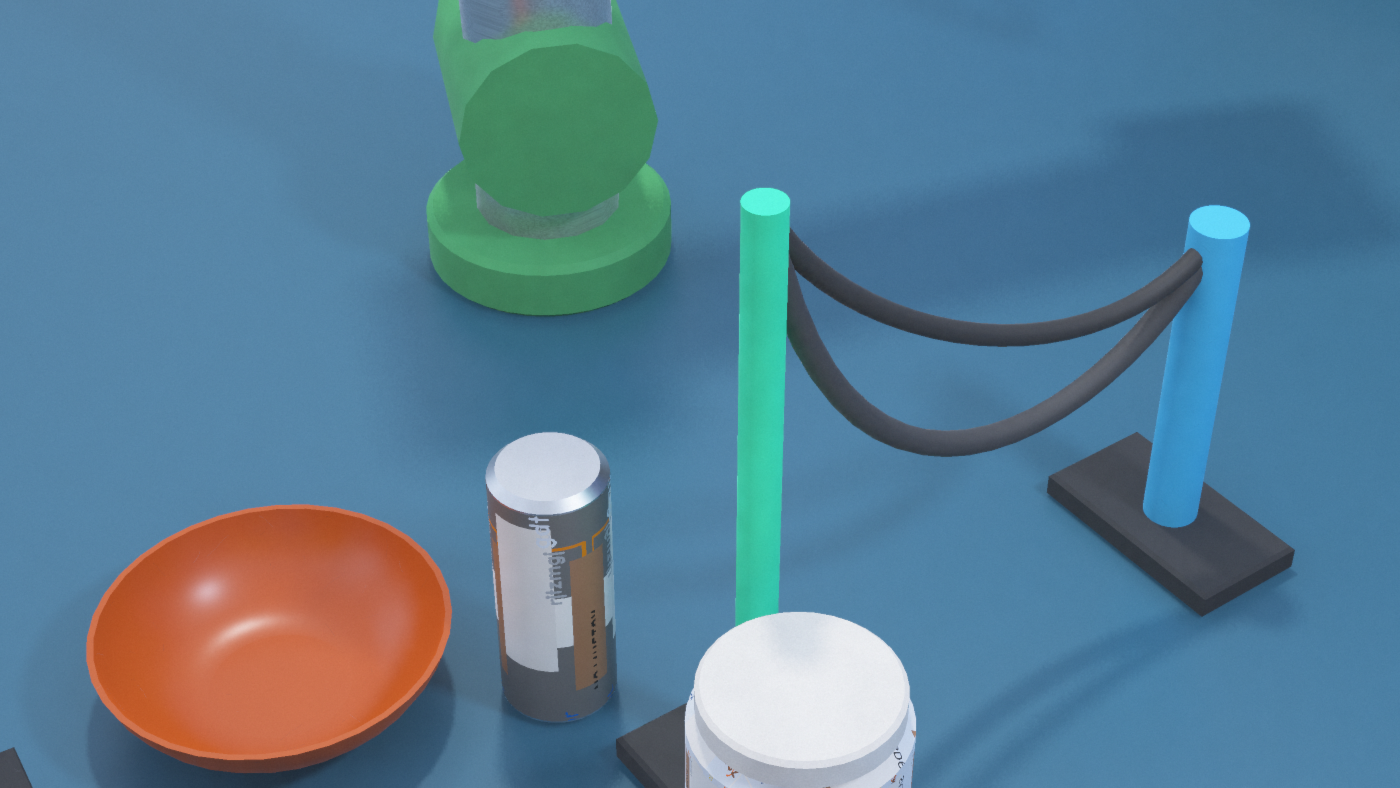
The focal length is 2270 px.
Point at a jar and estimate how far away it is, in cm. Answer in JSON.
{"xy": [799, 708], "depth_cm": 85.6}
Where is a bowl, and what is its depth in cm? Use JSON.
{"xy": [269, 637], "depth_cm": 106.7}
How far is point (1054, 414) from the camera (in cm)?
100.7
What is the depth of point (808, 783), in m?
0.840
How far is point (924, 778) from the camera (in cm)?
100.4
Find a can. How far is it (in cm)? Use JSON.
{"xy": [553, 575], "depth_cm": 96.7}
